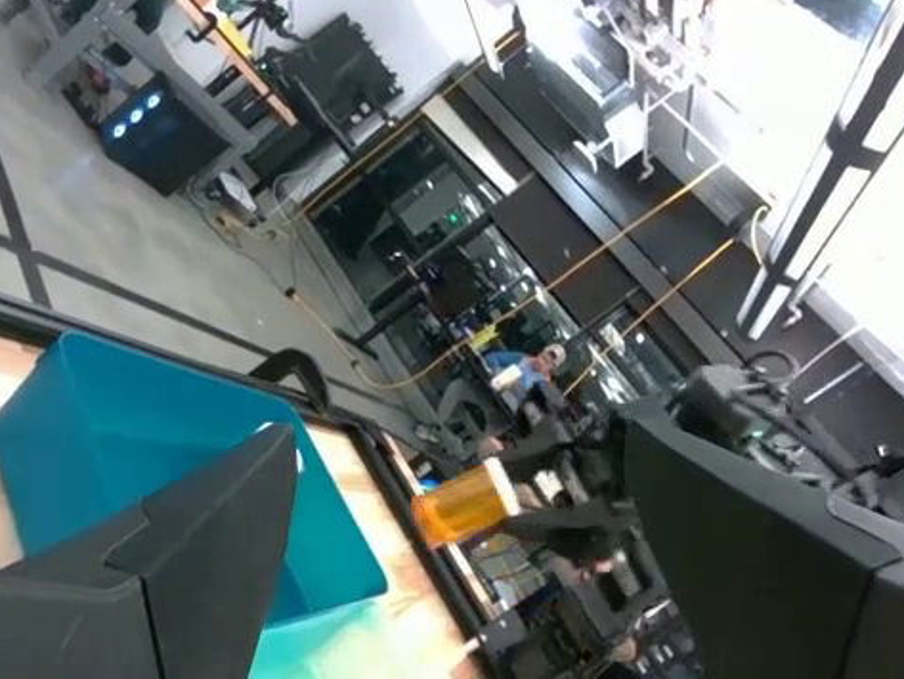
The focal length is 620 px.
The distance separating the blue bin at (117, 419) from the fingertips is 37.5 centimeters.
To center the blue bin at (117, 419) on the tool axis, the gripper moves 20.6 centimeters to the left and 13.9 centimeters down.
